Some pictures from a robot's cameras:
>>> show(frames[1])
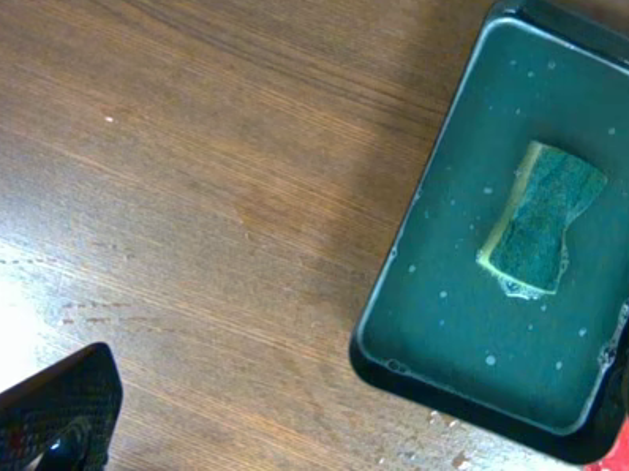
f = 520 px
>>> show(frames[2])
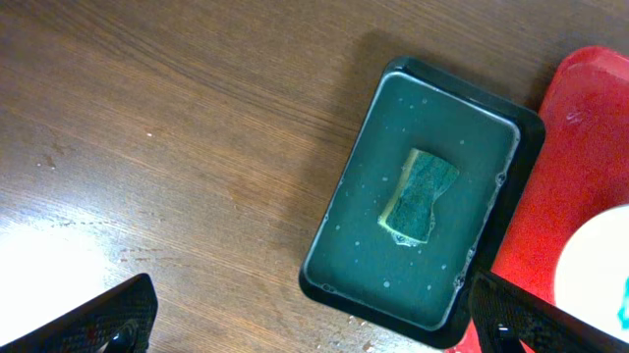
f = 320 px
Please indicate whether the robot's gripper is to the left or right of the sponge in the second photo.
left
